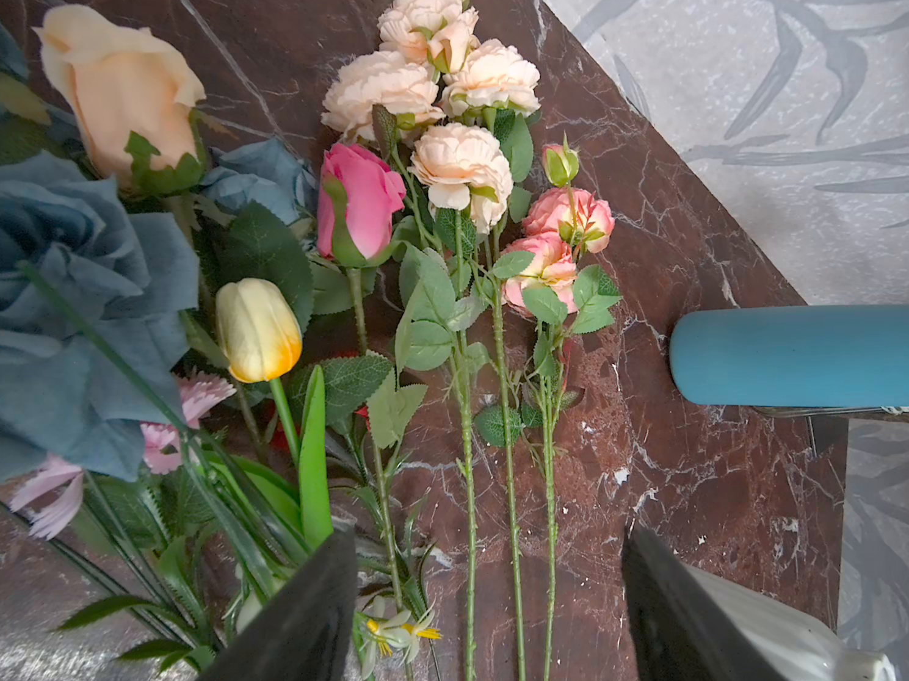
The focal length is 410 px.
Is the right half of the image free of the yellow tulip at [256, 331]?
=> Yes
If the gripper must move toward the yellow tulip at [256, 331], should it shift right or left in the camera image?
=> Left
